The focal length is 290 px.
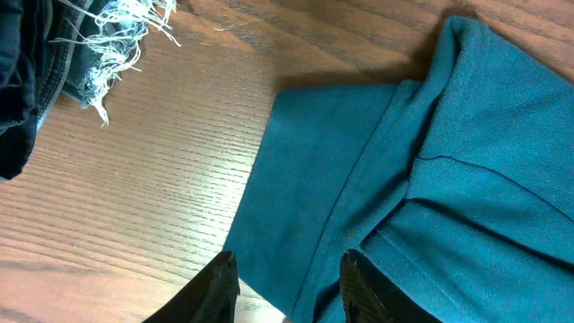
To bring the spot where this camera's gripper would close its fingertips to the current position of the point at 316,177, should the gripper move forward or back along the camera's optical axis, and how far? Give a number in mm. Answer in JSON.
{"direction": "forward", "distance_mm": 105}

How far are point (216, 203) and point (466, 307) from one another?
0.187 metres

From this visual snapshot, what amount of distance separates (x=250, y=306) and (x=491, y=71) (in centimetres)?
23.5

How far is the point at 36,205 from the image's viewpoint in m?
0.210

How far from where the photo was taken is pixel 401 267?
0.643ft

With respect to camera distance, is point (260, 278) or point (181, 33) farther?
point (260, 278)

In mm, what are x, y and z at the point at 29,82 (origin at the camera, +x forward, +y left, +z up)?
(123, 111, 34)

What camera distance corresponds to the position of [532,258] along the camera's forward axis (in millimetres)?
203

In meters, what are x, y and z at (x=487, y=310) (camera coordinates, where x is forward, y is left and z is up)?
(0.202, -0.139, -0.105)

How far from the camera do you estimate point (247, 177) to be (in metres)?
0.204

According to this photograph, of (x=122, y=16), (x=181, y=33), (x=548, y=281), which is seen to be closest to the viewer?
(x=122, y=16)

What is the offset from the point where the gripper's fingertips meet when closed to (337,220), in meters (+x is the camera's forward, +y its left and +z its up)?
(0.106, -0.034, -0.006)

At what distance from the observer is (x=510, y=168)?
194 millimetres

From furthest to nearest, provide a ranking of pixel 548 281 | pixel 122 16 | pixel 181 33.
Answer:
pixel 548 281 > pixel 181 33 > pixel 122 16

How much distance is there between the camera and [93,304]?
23.0 cm

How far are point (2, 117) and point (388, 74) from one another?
0.648ft

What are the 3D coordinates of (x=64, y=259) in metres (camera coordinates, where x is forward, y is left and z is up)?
(0.220, 0.172, -0.075)

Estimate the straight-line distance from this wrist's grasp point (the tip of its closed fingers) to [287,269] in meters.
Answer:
0.127

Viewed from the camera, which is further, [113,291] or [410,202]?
[113,291]

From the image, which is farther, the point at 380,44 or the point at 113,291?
the point at 113,291

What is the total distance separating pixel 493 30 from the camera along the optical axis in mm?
181

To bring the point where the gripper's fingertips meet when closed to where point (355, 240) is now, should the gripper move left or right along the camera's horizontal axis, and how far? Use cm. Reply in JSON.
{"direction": "right", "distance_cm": 4.6}

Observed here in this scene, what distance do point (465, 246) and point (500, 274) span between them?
37 mm

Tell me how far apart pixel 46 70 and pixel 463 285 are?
28.2 centimetres

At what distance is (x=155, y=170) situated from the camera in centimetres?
20.3

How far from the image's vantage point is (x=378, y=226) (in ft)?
0.653

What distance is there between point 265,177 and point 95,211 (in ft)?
0.420
